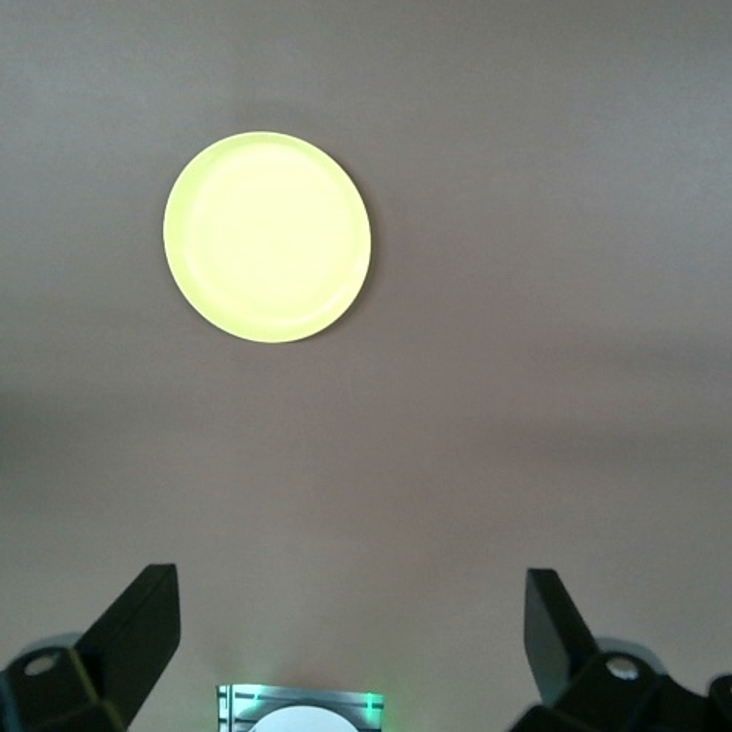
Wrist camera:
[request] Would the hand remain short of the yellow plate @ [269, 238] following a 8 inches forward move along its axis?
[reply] Yes
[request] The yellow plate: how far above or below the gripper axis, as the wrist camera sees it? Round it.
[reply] The tool-frame vertical offset from the gripper line to the yellow plate comes out to 5 inches up.
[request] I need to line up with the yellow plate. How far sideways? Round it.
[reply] Compared with the fingertips, the yellow plate sits off to the side by 4 inches to the left.
